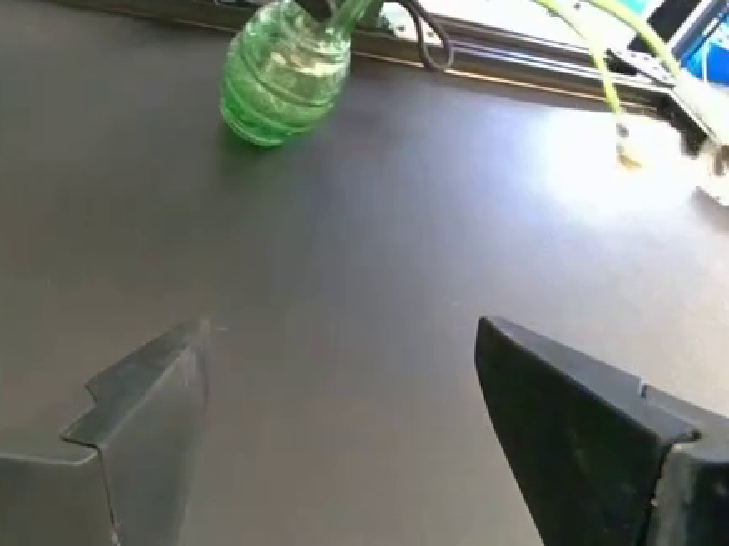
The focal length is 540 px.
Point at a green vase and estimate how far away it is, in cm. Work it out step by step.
Location: (290, 49)
Opposite edges: (234, 38), (343, 80)
Size in pixels = √((343 − 234)² + (80 − 38)²) = 117 px
Physical size ≈ 7.0 cm
Distance from the camera = focal length × physical size / size in pixels = 540 × 7.0 / 117 = 32.3 cm
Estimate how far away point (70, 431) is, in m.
0.06
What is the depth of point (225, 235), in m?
0.31
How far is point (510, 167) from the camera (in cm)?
43.4
